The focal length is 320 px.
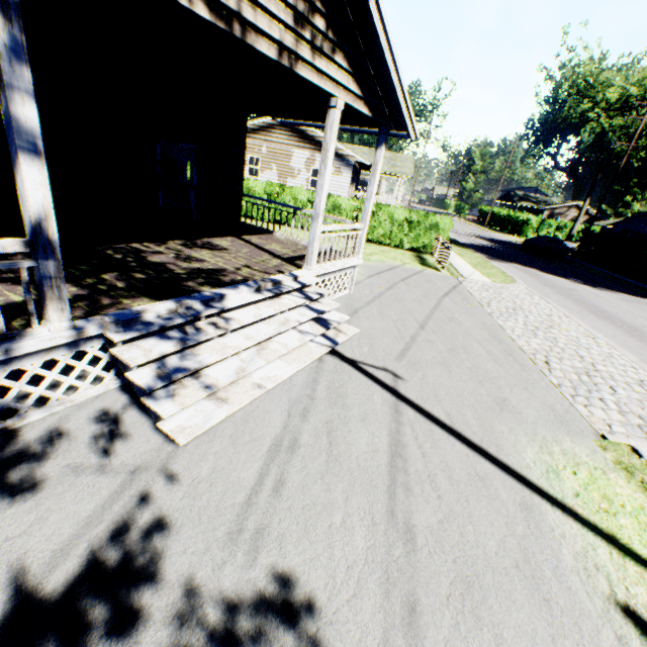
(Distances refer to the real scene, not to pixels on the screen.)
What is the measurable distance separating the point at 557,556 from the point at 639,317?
15.2 m

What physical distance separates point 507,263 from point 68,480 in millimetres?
24012

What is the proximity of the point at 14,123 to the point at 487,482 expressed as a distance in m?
6.15

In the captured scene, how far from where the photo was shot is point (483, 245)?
94.0 ft

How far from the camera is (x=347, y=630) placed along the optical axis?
2516 mm

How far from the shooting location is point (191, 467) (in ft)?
11.7

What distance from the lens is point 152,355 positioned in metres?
3.99

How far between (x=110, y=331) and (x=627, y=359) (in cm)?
1198

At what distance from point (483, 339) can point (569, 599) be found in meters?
6.20

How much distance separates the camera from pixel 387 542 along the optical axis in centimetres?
319

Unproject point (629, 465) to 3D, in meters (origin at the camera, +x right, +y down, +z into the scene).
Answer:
(4.51, 2.10, 4.77)

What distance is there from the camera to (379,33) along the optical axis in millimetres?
5676

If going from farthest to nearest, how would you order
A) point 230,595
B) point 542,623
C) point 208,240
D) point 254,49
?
point 208,240
point 254,49
point 542,623
point 230,595

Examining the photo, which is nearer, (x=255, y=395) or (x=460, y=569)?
(x=460, y=569)

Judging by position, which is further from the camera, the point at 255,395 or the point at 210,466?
the point at 255,395

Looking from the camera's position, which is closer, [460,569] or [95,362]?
[460,569]

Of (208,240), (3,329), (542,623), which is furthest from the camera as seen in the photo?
(208,240)

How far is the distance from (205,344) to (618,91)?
72.8 meters

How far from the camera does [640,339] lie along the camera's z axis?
35.6 ft

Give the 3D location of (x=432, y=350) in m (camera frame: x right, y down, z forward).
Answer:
(2.46, 0.61, 7.34)

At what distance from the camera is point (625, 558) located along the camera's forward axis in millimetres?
3477

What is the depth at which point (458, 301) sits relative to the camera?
11.2m

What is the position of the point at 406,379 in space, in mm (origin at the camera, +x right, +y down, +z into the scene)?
(1549, 1042, 6008)
